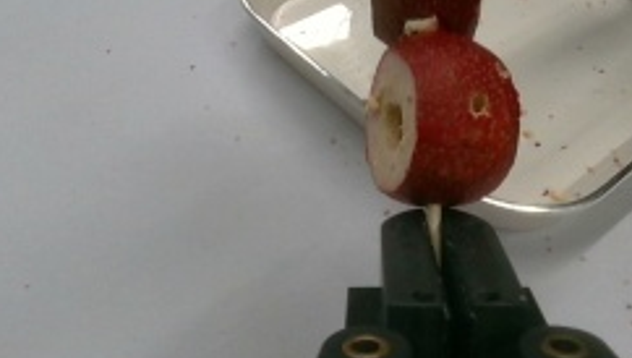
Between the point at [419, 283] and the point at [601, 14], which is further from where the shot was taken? The point at [601, 14]
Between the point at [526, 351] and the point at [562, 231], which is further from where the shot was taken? The point at [562, 231]
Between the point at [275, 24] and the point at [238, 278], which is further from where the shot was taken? The point at [275, 24]
